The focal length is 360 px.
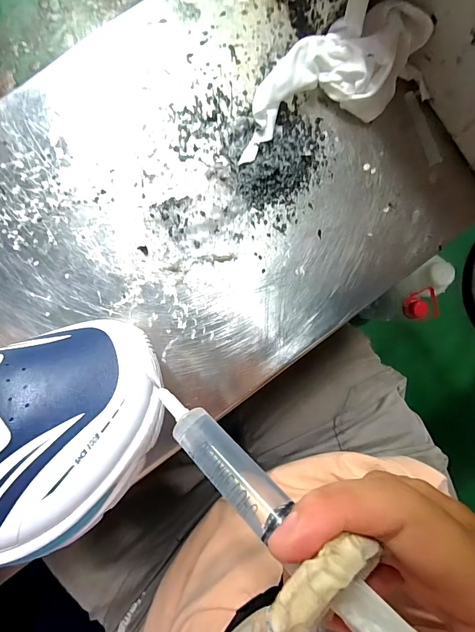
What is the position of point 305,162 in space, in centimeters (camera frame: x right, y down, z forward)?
(4.3, -9.8, 23.3)

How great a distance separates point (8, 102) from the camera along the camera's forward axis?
21.4cm

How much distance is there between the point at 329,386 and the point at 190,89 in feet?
1.036

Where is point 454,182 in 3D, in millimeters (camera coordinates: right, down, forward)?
(144, -89, 243)

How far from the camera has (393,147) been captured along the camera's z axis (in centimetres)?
24.0

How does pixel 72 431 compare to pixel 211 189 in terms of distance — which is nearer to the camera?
pixel 72 431

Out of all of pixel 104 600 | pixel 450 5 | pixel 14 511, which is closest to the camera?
pixel 14 511

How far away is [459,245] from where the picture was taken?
940mm

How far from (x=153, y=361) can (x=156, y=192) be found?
113mm

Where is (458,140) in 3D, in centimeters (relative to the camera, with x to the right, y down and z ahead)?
(14.2, -11.3, 23.6)

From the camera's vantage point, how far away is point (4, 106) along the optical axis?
214 millimetres

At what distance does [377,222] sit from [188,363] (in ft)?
0.503

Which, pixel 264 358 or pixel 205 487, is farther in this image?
pixel 205 487

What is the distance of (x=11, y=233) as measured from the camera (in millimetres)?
218

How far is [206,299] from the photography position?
0.232m

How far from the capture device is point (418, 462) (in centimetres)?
35.7

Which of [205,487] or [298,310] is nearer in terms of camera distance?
[298,310]

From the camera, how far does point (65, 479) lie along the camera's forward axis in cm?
15.1

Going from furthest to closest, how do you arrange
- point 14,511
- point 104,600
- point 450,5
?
point 104,600 → point 450,5 → point 14,511

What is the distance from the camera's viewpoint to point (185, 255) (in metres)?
0.226

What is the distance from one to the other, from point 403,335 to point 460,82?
874 millimetres

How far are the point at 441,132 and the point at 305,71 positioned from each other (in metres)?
0.099

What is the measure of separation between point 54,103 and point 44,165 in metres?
0.038
